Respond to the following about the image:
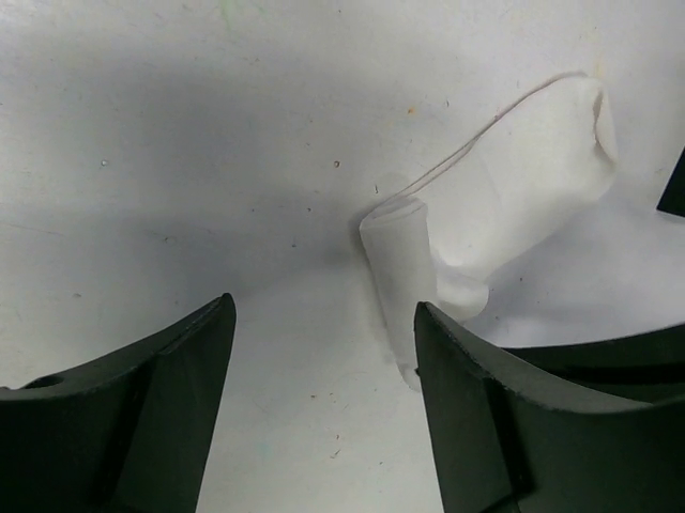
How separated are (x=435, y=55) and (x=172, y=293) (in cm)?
15.1

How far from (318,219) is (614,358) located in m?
0.142

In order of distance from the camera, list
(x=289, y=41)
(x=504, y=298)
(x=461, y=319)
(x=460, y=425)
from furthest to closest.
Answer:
(x=504, y=298)
(x=461, y=319)
(x=289, y=41)
(x=460, y=425)

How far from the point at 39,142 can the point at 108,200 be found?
0.083 ft

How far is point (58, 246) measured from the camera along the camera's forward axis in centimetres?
13.8

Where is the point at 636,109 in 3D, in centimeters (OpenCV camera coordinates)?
(20.1, -10.2, 28.2)

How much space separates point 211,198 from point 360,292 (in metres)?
0.092

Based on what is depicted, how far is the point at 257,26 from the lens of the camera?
0.143 meters

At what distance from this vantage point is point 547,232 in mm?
285

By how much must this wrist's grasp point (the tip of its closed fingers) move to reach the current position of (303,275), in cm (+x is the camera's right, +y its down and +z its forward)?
(-1.1, -1.0, 4.5)

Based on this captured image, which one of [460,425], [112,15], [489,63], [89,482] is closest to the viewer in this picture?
[89,482]

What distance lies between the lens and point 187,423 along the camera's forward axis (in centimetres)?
10.5

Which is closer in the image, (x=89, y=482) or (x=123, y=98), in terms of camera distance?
(x=89, y=482)

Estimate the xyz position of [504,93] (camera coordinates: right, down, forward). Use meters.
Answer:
(0.084, -0.085, 0.214)

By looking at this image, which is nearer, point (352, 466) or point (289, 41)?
point (289, 41)

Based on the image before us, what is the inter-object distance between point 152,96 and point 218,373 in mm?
92

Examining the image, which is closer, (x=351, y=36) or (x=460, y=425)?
(x=460, y=425)

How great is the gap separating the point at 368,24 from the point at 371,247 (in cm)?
9.6

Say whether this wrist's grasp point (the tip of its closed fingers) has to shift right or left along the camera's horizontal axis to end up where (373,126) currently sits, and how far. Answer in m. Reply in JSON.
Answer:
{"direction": "right", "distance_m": 0.020}

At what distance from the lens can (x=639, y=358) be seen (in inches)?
6.82

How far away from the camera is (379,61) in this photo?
0.562 feet

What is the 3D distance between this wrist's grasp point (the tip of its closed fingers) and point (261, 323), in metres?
0.054

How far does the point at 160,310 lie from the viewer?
165mm

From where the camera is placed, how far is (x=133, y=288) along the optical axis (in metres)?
0.156

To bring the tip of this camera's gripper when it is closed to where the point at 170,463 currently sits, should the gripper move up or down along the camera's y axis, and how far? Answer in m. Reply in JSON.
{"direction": "down", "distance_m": 0.029}

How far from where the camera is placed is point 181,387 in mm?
100

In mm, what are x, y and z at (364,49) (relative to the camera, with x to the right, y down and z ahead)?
(9, -84, 166)
